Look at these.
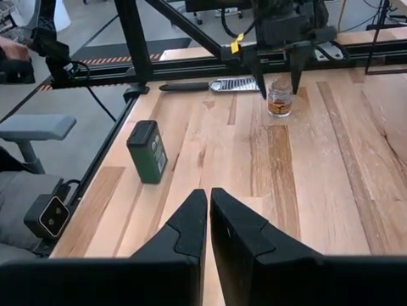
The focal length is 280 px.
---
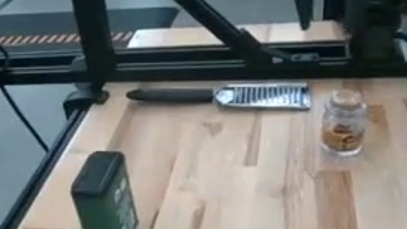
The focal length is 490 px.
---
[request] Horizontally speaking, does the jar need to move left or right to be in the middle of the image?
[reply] left
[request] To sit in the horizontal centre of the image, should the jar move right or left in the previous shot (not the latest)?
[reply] left
